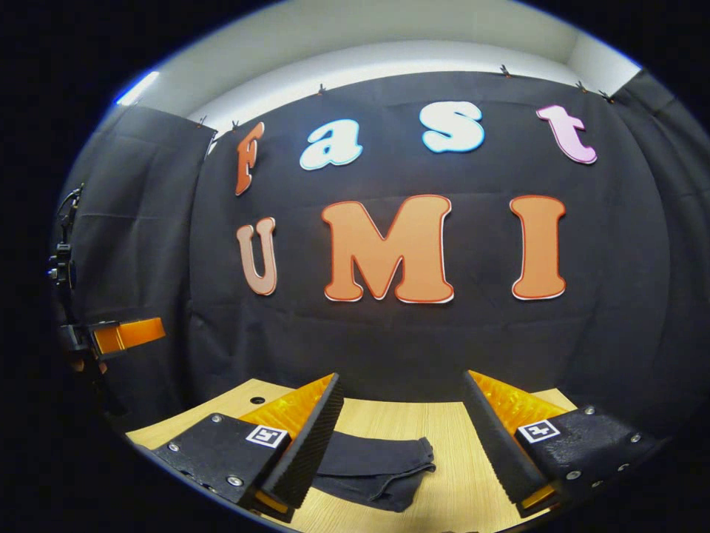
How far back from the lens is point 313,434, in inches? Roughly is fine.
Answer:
3 inches
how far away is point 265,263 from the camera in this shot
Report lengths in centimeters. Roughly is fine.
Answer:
91 centimeters
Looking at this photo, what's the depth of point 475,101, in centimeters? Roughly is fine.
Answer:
54 centimeters
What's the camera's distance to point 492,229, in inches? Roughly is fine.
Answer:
21 inches
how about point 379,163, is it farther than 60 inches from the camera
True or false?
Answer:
false
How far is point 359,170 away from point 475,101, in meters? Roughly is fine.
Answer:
0.50 meters
